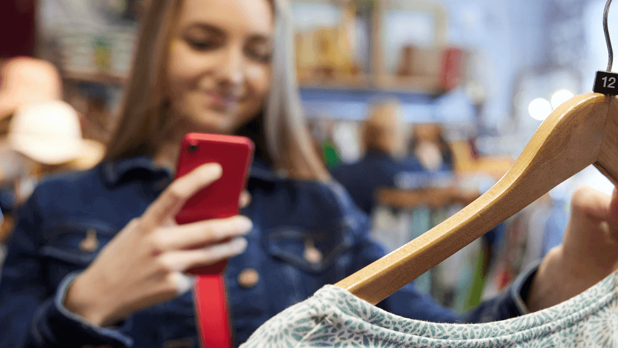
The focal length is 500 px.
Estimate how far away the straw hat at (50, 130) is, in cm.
143.8
